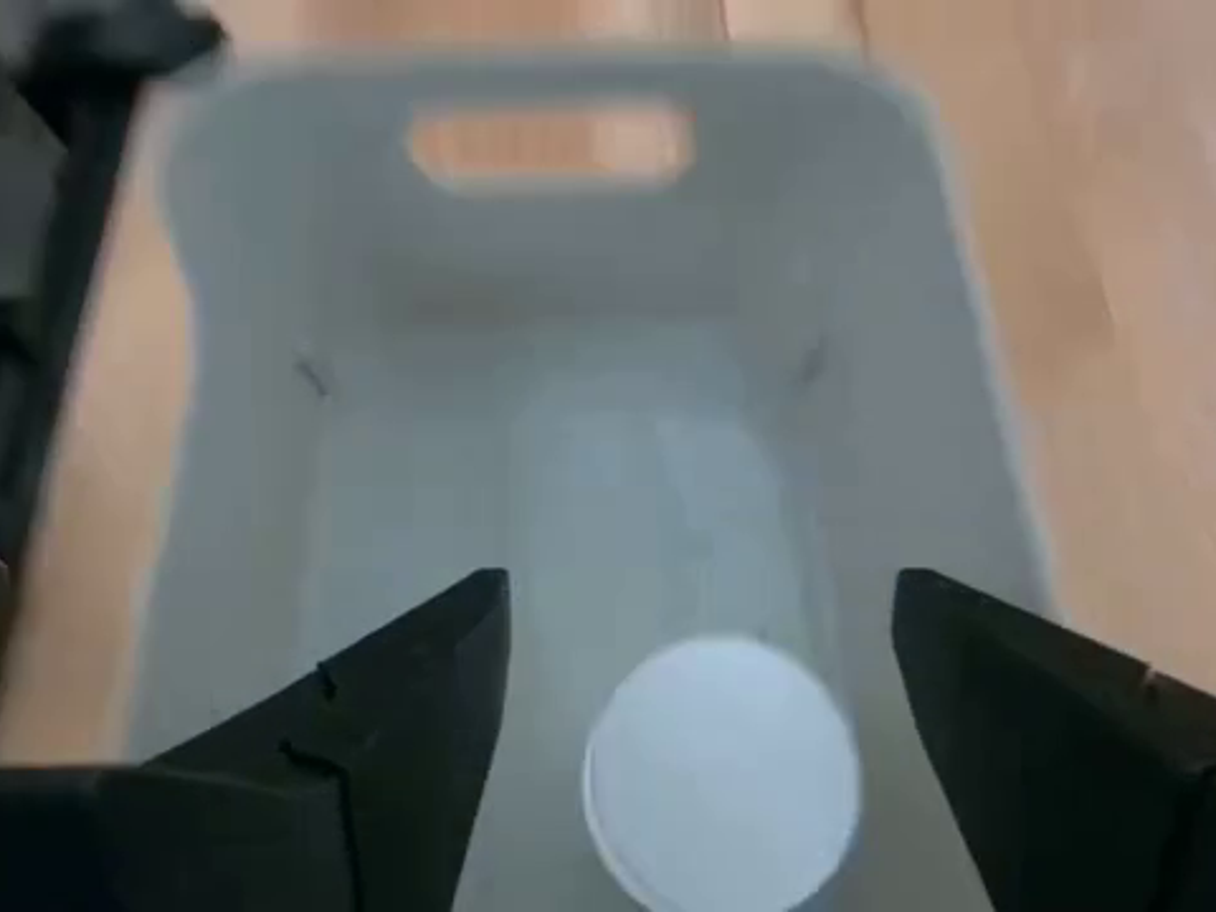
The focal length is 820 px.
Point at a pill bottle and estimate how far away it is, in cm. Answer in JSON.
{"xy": [720, 763], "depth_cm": 10.6}
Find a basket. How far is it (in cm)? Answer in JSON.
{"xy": [231, 434], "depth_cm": 16.7}
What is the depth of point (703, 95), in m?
0.158
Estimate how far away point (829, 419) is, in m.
0.197
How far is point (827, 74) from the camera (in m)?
0.152
